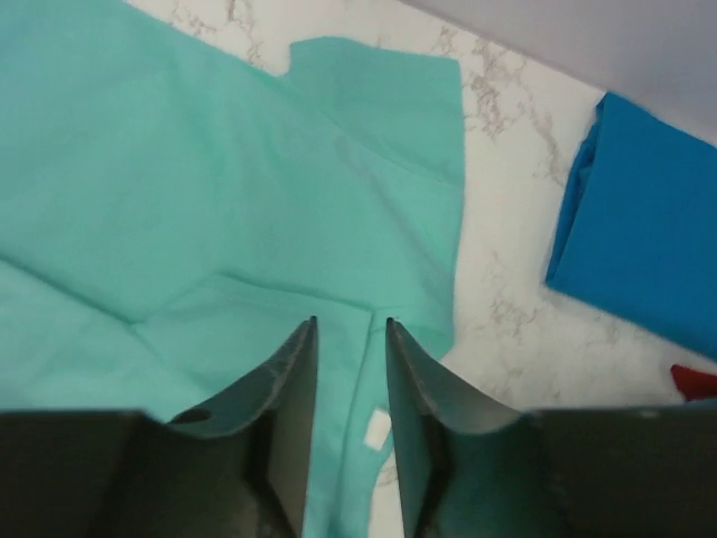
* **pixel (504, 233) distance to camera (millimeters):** 382
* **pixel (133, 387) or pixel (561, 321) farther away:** pixel (561, 321)
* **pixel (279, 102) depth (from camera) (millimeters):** 380
